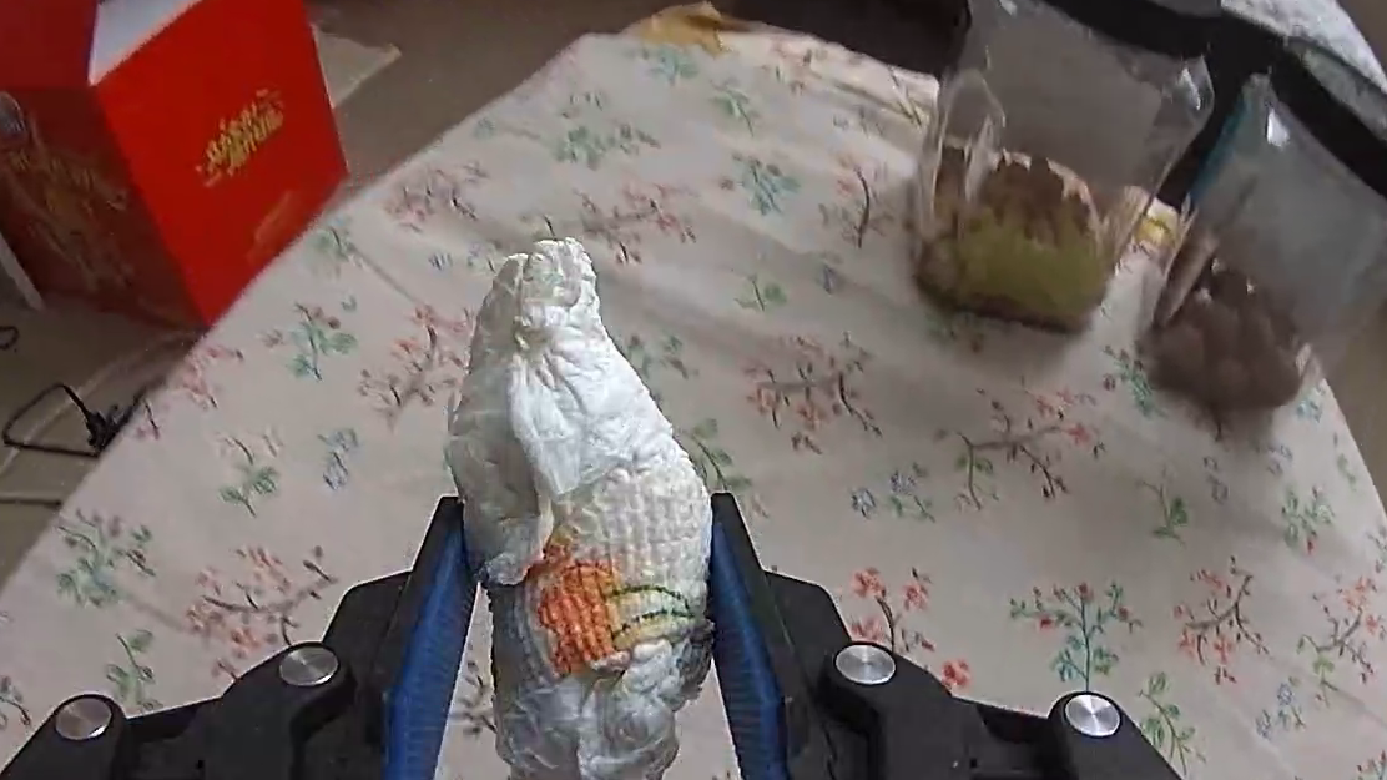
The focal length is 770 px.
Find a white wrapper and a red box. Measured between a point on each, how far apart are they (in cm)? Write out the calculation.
White wrapper: pixel (585, 501), depth ≈ 9.9 cm
Red box: pixel (149, 140), depth ≈ 49.7 cm
Gap across the image ≈ 36.8 cm
Depth gap = 49.7 - 9.9 = 39.8 cm
Total distance = sqrt(gap across the image^2 + depth gap^2) = sqrt(36.8^2 + 39.8^2) = 54.2 cm
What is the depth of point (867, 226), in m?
0.338
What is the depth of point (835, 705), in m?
0.073
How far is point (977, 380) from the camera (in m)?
0.281
